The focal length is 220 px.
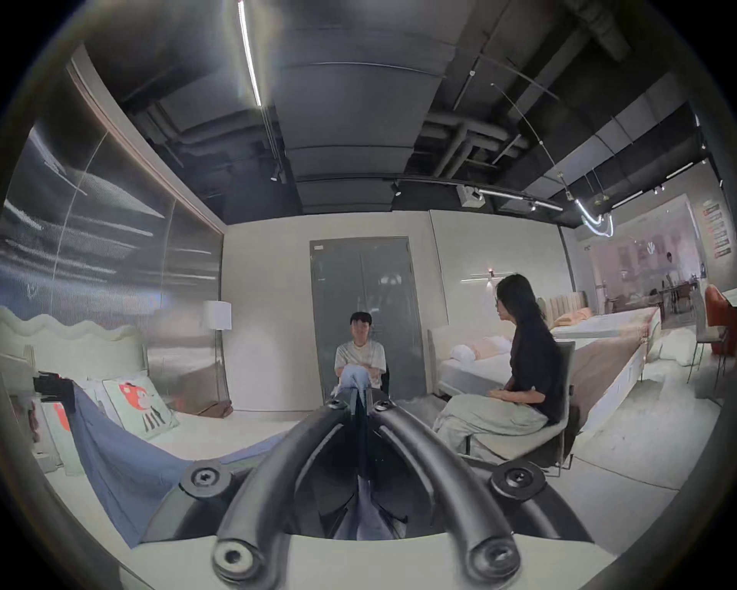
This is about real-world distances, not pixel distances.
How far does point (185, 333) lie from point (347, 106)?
8.876 feet

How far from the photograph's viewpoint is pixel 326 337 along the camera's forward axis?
9.209 ft

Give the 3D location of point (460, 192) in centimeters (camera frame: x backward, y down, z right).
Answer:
(-339.5, -184.7, 163.1)

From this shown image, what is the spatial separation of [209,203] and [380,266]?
3.165m

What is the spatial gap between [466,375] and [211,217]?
146.16 inches

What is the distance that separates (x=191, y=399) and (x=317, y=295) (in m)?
2.053

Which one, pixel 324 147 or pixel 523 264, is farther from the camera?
pixel 523 264

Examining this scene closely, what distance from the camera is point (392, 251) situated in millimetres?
3101

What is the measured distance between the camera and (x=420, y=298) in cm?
304.2

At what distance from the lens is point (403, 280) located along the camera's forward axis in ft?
10.015

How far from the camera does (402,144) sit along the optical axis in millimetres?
1853

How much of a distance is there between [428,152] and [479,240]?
168.9 centimetres

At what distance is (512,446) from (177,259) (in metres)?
3.110

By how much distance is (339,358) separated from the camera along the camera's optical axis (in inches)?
73.32

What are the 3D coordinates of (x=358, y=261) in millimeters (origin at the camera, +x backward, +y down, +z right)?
(-3019, -487, -138)

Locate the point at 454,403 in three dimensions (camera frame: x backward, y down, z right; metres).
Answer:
(-1.065, 0.596, 0.480)

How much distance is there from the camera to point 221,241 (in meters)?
2.782

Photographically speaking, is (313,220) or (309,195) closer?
(309,195)

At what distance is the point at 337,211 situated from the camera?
119.85 inches

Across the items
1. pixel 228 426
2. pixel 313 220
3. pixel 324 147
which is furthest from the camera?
pixel 313 220

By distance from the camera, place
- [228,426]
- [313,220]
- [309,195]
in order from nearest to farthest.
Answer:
[228,426] < [309,195] < [313,220]

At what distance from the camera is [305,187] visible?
241.5 centimetres

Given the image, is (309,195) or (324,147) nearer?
(324,147)
